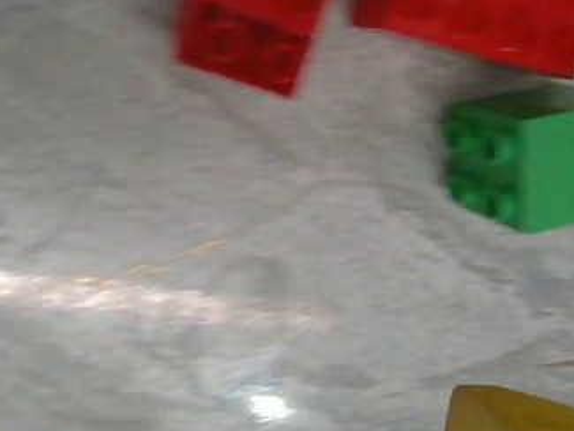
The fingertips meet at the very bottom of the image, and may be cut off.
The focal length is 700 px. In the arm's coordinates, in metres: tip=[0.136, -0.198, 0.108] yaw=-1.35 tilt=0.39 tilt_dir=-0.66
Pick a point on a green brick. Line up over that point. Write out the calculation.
Green brick: at (543, 158)
Where the gripper would land: (92, 229)
Gap right in the image ~ 0.112 m
Gap up in the image ~ 0.018 m
Image right, in the arm's axes = (cos(yaw), sin(yaw)) = (cos(-1.35), sin(-1.35)) = (0.219, -0.976)
Image up, in the arm's axes = (-sin(yaw), cos(yaw)) = (0.976, 0.219)
Move = gap right * image right + gap up * image up = 0.112 * (0.219, -0.976) + 0.018 * (0.976, 0.219) = (0.042, -0.105) m
New position = tip + move = (0.136, -0.198) + (0.042, -0.105) = (0.178, -0.303) m
Length of the move = sqrt(0.042**2 + (-0.105)**2) = 0.113 m
Lined up before the move (within 0.02 m)? 0.113 >= 0.02, so no
